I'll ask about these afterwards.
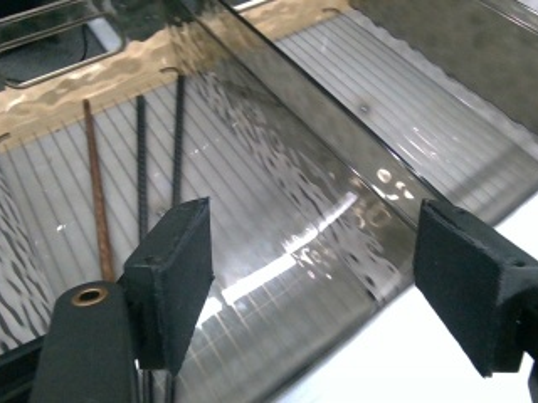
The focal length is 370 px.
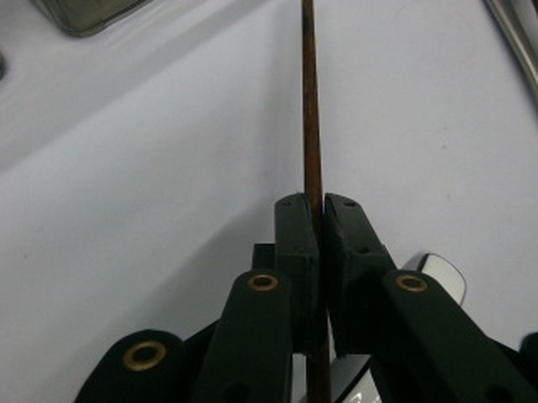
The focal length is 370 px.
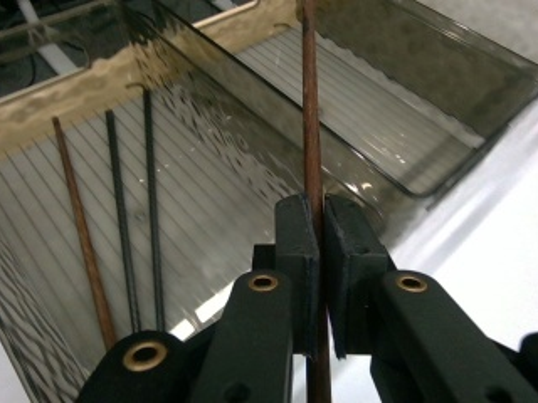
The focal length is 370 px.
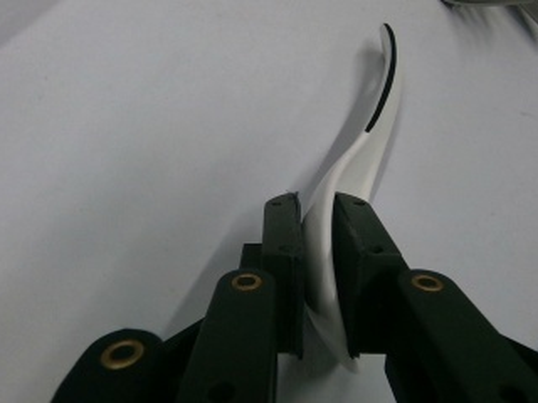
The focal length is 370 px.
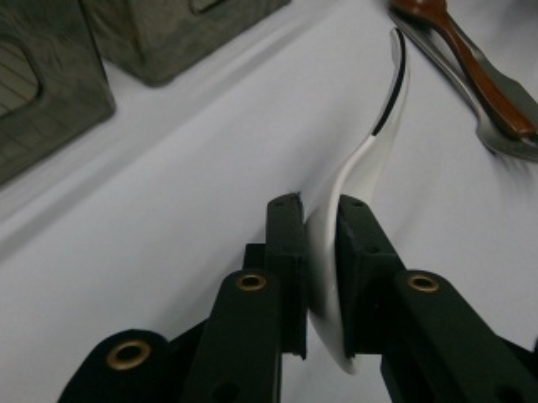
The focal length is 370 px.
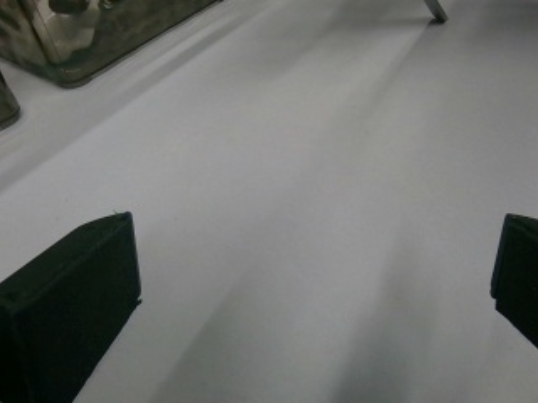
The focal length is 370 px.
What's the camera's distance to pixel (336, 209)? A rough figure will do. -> 16 centimeters
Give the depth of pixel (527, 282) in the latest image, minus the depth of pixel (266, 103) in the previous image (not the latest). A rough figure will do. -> -15 centimeters
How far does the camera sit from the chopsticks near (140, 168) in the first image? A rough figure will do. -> 26 centimeters
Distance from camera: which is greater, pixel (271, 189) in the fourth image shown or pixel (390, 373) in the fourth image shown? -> pixel (271, 189) in the fourth image shown
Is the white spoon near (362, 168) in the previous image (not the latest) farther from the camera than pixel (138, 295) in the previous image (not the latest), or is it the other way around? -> pixel (138, 295) in the previous image (not the latest)
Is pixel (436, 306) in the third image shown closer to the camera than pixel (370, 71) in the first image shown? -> yep
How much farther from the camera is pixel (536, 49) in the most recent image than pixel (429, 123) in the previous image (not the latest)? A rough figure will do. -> 4 centimeters
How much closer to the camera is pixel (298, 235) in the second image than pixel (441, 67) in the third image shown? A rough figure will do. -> 21 centimeters
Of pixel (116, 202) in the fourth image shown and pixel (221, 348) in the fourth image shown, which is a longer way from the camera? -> pixel (116, 202) in the fourth image shown
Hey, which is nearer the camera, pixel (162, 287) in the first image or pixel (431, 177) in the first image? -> pixel (162, 287) in the first image
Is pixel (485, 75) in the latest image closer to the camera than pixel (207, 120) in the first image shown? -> yep
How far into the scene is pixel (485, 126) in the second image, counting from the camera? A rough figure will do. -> 15 centimeters
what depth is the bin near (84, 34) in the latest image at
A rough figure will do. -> 19 centimeters
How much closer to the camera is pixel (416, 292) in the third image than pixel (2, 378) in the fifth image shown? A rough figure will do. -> 6 centimeters
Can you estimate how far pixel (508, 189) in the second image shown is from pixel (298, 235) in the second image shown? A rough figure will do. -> 10 centimeters
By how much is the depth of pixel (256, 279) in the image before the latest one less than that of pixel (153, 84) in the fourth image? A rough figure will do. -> 7 centimeters
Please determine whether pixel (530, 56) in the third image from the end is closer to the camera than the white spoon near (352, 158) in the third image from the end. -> nope
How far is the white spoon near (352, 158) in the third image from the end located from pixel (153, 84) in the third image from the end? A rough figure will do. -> 8 centimeters
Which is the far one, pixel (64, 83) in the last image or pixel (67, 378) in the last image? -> pixel (64, 83) in the last image
